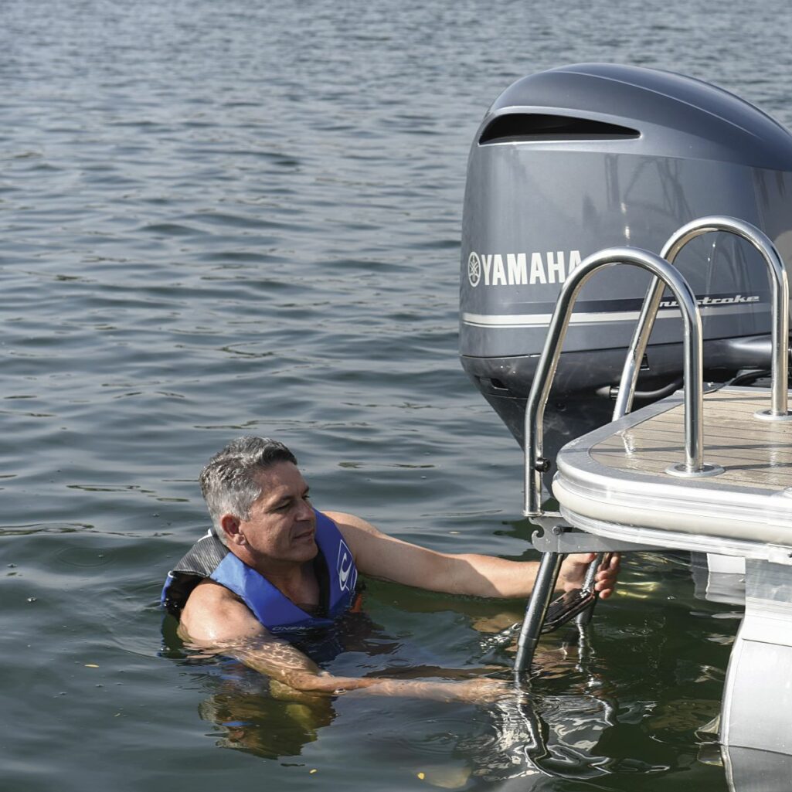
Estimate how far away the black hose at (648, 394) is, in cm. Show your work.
Edge pixels: (596, 394), (681, 386)
Actual span: about 24.7 cm
Span in the image = sqrt((681 - 596)^2 + (394 - 386)^2) = 85 px
Focal length: about 1430 px
Distance from the camera = focal length * actual span / span in the image = 1430 * 24.7 / 85 = 415.5 cm
